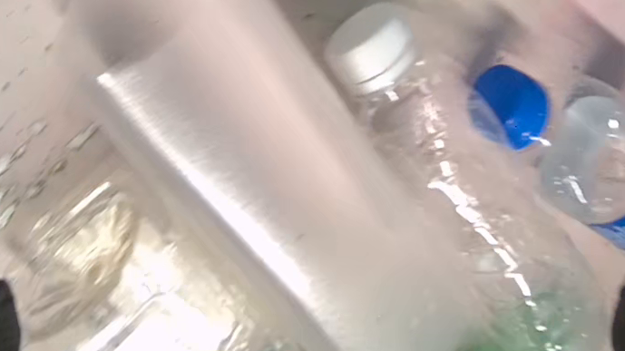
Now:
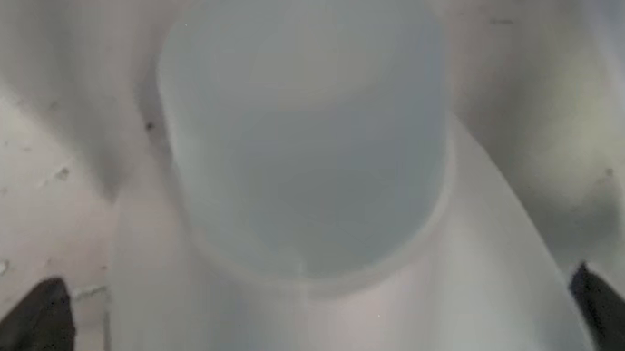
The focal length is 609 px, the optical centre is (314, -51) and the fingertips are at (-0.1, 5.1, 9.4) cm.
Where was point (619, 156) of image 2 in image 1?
out of view
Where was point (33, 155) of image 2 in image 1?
[28, 42]
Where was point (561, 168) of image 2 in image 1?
out of view
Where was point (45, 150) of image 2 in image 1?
[33, 37]
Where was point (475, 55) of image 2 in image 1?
out of view
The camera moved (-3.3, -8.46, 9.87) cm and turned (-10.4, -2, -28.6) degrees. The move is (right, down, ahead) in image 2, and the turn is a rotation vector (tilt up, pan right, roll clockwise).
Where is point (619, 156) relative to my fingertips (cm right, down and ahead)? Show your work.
Same point in image 1: out of view, so can't triangulate
Depth ≈ 14.2 cm
Right of the camera ≈ 7.1 cm
Down from the camera ≈ 4.5 cm
From the fingertips = (right, down, depth) - fingertips = (7.1, 4.5, 14.2) - (-0.1, 5.1, 9.4) = (7.2, -0.6, 4.8) cm
Would the fingertips close on that exact spot? no
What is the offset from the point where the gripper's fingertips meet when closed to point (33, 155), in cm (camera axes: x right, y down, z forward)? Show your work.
Same point in image 1: (28, 42)
Lens distortion: small
Corrected for the turn = (28, 42) rotated by (10.4, 2, 28.6) degrees = (68, -207)
Parallax in y = -207 - 155 = -362 px
Pixels from centre = -207 - (-51) = -156 px
Depth = (focal length · move down - pixels from centre · move ahead) / parallax = (609 · (-8.46) - (-156) · 9.87) / (-362) = (-5152.14 - (-1539.72)) / (-362) = -3612.42 / (-362) = 10.0 cm
Right of the camera ≈ -4.6 cm
Down from the camera ≈ 3.1 cm
From the fingertips = (right, down, depth) - fingertips = (-4.6, 3.1, 10.0) - (-0.1, 5.1, 9.4) = (-4.5, -2.0, 0.6) cm
Would the fingertips close on that exact spot? maybe
